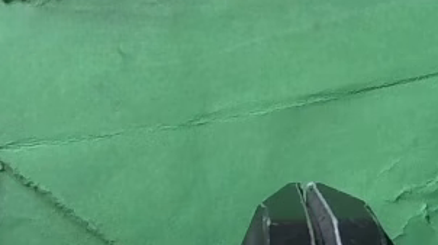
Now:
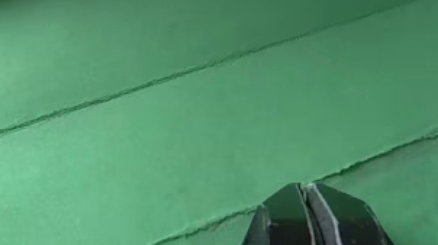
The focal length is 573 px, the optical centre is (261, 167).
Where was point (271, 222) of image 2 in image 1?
on the gripper
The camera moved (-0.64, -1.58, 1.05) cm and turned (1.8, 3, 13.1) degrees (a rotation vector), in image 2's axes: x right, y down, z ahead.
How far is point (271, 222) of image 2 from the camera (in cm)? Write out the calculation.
In image 1: it moves with the camera, so can't triangulate
Depth ≈ 7.5 cm
